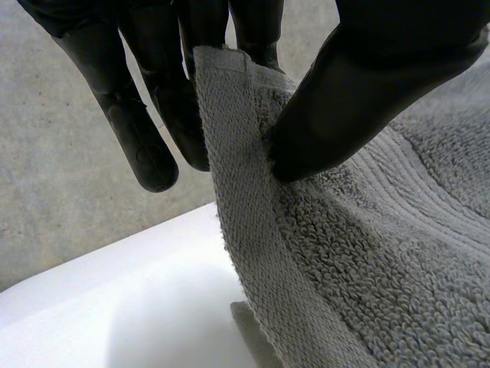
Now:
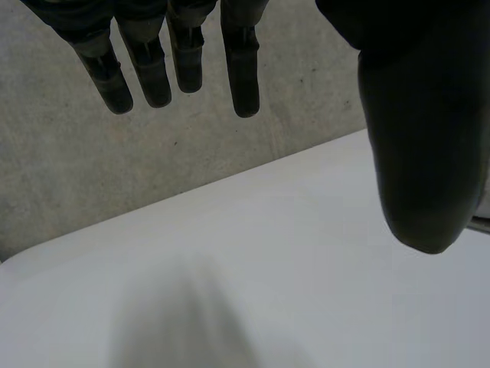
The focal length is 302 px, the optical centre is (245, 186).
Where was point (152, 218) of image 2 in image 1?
[174, 234]
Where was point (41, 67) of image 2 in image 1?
[37, 60]
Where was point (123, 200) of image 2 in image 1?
[136, 216]
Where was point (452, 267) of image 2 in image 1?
out of view
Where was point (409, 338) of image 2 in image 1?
out of view
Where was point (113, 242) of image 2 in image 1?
[128, 267]
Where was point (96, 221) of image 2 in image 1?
[104, 243]
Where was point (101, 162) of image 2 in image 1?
[109, 172]
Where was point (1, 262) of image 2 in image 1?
out of view
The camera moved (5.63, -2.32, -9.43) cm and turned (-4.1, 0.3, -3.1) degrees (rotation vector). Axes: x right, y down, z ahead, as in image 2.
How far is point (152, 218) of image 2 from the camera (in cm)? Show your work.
Same point in image 1: (174, 234)
Lens distortion: small
Corrected for the turn = (174, 234) rotated by (4.1, -0.3, 3.1) degrees = (171, 208)
Parallax in x = 171 - 152 = 19 px
Pixels from centre = 171 - 245 = -74 px
Depth = (focal length × move right - pixels from centre × move ahead) / parallax = (302 × 5.63 - (-74) × (-9.43)) / 19 = (1700.26 - 697.82) / 19 = 1002.44 / 19 = 52.8 cm
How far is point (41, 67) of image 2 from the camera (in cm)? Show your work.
Same point in image 1: (37, 60)
Lens distortion: small
Corrected for the turn = (37, 60) rotated by (4.1, -0.3, 3.1) degrees = (35, 22)
Parallax in y = 22 - 67 = -45 px
Pixels from centre = 22 - 186 = -164 px
Depth = (focal length × move down - pixels from centre × move ahead) / parallax = (302 × (-2.32) - (-164) × (-9.43)) / (-45) = (-700.64 - 1546.52) / (-45) = -2247.16 / (-45) = 49.9 cm
